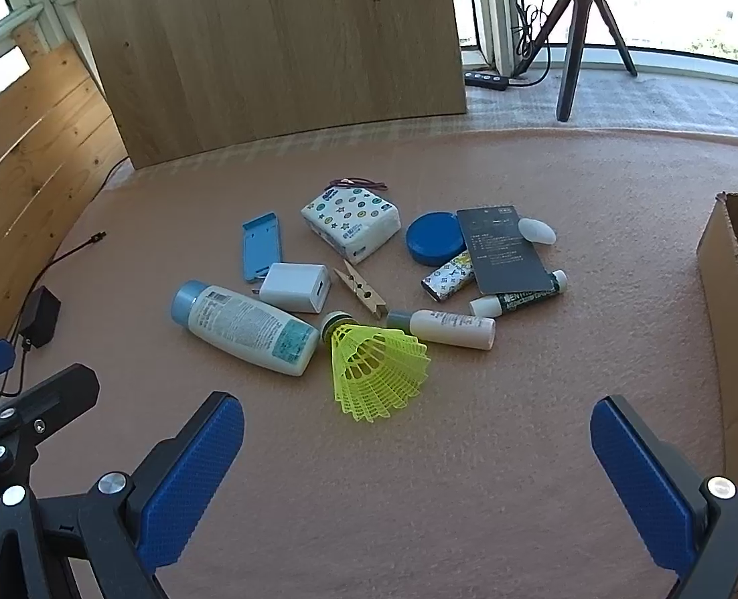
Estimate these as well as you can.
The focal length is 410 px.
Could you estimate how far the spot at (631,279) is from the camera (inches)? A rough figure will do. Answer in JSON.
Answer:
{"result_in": 10}
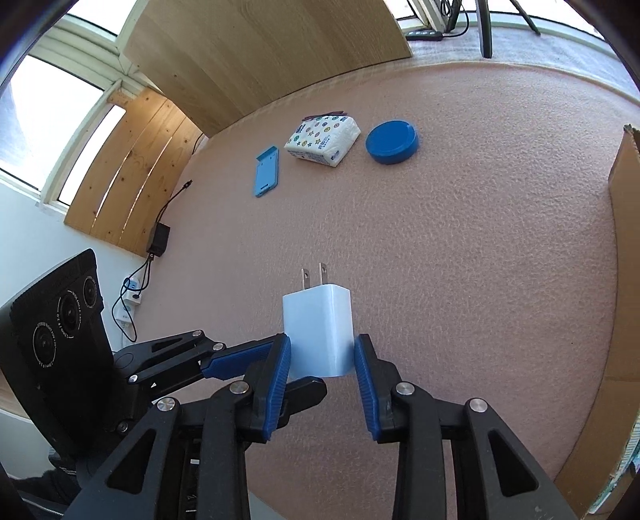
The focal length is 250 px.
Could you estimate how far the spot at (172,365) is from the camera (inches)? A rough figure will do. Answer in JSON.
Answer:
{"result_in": 5}
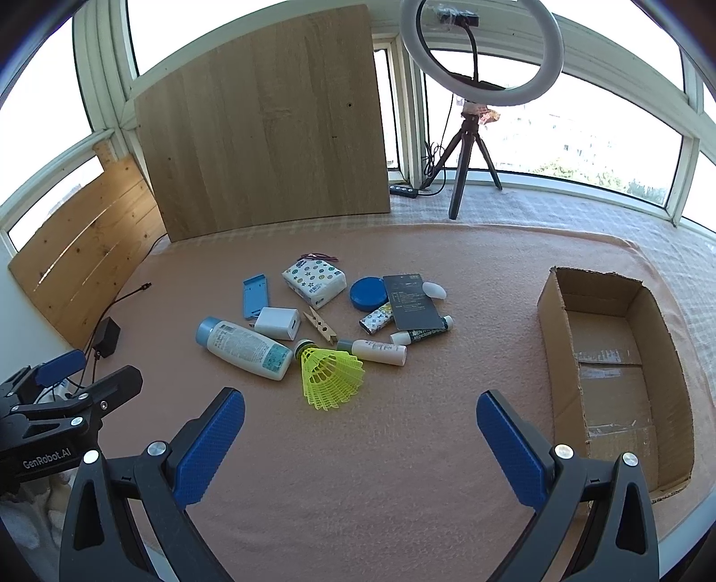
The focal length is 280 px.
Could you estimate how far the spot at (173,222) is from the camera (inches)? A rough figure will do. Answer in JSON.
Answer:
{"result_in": 21}
